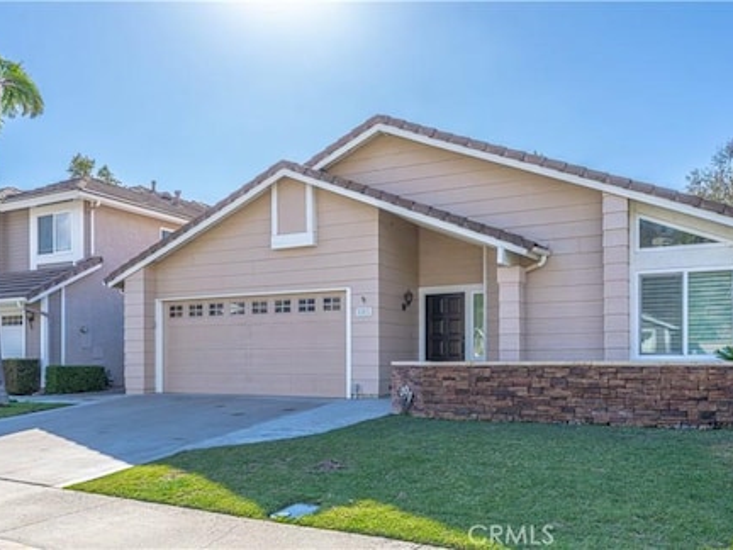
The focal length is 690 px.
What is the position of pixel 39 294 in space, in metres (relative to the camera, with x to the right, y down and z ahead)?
(-8.66, 0.52, 17.90)

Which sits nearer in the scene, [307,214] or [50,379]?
[307,214]

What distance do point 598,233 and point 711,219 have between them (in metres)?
1.89

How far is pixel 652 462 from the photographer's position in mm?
7192

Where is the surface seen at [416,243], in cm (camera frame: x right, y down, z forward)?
(109, -69, 1523)

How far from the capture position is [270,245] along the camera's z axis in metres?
14.5

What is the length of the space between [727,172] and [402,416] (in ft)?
65.8

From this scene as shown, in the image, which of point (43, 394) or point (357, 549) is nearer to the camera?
point (357, 549)

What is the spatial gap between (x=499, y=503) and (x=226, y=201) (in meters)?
10.2

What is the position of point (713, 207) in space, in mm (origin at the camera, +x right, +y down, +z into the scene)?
(5444, -1055, 11166)

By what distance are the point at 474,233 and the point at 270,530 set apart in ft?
25.4

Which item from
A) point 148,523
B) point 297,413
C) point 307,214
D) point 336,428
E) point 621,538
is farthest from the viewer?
point 307,214

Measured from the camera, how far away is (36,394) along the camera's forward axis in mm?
17592

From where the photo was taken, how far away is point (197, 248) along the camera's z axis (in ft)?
51.1

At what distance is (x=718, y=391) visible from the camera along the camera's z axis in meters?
9.40

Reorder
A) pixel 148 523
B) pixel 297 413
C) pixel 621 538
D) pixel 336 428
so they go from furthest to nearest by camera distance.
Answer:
pixel 297 413, pixel 336 428, pixel 148 523, pixel 621 538

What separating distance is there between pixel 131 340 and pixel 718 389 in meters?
12.1

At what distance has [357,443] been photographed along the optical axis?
8.74 meters

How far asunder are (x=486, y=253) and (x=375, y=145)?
11.2 ft

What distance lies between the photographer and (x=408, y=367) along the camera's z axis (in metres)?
11.4

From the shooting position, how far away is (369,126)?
14.9 m

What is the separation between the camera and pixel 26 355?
1865cm
